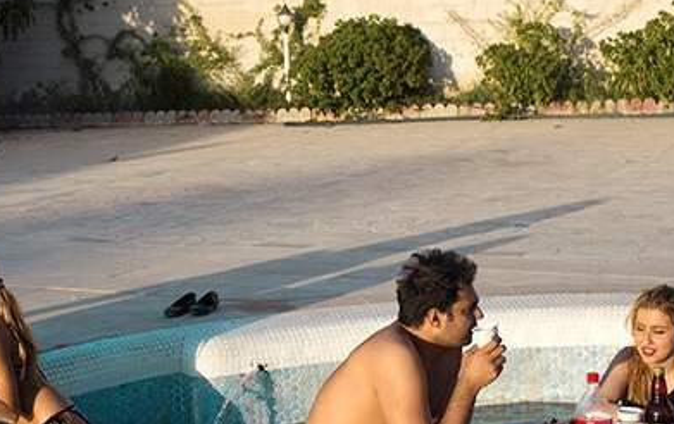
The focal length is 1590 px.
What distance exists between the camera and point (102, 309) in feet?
28.7

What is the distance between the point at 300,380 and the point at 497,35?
13269 mm

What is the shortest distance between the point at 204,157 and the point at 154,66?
5618 millimetres

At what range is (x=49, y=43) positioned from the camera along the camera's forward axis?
75.0 ft

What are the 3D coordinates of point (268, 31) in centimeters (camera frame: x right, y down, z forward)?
(-93, -242, 2159)

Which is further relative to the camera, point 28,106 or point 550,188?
point 28,106

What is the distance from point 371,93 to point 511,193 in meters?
7.55

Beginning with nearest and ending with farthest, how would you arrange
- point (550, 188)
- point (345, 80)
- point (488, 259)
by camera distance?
point (488, 259), point (550, 188), point (345, 80)

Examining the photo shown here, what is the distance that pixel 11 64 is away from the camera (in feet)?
75.9

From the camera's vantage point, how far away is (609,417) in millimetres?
4384

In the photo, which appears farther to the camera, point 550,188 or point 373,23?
point 373,23

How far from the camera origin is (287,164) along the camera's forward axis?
1568 centimetres

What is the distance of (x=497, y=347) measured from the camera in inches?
162

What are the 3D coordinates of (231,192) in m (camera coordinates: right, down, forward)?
(-0.91, -0.17, 13.80)

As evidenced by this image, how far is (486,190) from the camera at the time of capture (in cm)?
1300

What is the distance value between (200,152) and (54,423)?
442 inches

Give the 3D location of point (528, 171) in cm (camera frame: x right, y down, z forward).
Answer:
(167, -35, 1414)

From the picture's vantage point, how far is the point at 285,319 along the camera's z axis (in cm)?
777

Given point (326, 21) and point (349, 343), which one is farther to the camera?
point (326, 21)

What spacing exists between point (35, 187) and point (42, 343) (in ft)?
23.4

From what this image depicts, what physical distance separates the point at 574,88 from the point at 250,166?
5.61m

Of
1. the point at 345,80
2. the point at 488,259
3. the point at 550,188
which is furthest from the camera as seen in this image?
the point at 345,80

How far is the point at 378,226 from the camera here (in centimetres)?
1130
